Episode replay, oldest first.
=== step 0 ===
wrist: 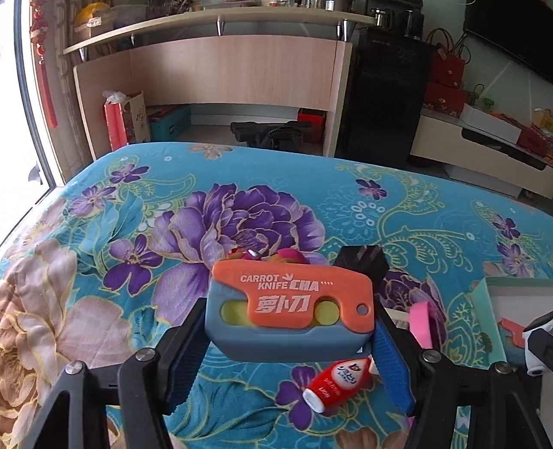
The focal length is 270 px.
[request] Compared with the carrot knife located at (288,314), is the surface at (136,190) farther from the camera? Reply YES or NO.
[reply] YES
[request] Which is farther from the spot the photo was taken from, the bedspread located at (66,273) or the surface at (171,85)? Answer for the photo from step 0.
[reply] the surface at (171,85)
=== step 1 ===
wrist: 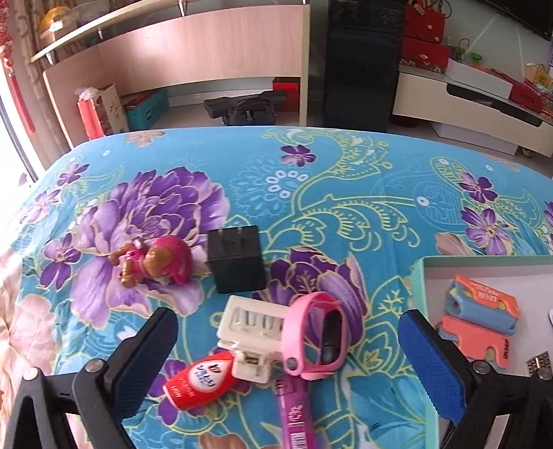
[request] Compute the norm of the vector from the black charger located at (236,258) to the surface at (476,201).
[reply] around 0.296 m
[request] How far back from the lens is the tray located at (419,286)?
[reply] around 0.175 m
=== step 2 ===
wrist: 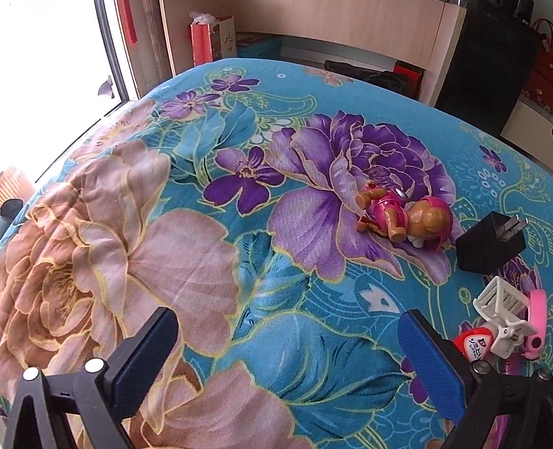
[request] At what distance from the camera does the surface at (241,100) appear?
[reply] around 0.302 m
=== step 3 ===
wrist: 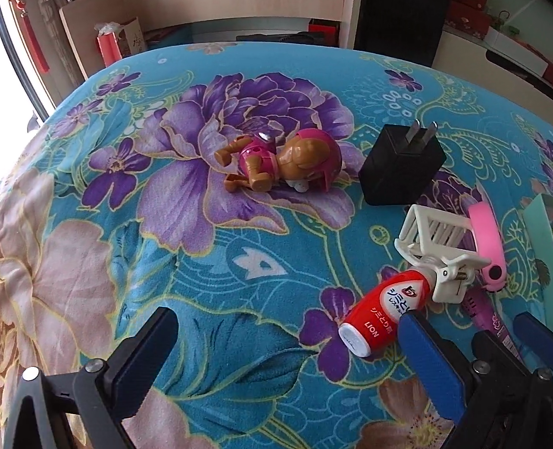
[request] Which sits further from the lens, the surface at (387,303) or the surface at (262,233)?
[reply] the surface at (262,233)
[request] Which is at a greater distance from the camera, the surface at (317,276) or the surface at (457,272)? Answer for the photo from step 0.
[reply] the surface at (457,272)
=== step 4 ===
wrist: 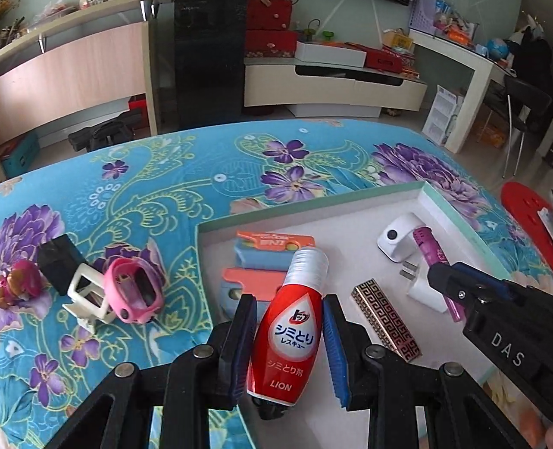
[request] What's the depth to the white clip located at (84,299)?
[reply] around 0.173 m
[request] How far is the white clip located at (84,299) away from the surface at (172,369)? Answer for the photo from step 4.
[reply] around 0.169 m
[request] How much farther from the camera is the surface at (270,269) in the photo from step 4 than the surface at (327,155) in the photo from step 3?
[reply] 0.069 m
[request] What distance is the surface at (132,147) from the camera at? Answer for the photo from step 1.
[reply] around 0.370 m
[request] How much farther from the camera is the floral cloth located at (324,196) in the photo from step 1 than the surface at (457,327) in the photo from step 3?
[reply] 0.149 m
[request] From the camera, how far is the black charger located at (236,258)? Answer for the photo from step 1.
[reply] around 0.173 m
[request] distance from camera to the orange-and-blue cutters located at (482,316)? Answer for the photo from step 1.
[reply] around 0.148 m
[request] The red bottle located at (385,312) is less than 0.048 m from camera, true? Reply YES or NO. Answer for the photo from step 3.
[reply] NO
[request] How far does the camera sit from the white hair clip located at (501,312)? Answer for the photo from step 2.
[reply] around 0.121 m
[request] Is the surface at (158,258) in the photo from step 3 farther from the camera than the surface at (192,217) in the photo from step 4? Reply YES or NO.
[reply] NO
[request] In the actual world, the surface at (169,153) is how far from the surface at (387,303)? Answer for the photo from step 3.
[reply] around 0.186 m
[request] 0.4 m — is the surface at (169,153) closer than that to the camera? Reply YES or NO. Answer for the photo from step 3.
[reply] YES
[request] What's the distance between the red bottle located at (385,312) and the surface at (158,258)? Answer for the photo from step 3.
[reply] around 0.130 m
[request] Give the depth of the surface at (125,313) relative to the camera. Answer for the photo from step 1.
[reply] around 0.190 m
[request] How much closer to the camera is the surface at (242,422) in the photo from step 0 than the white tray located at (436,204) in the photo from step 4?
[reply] 0.158 m
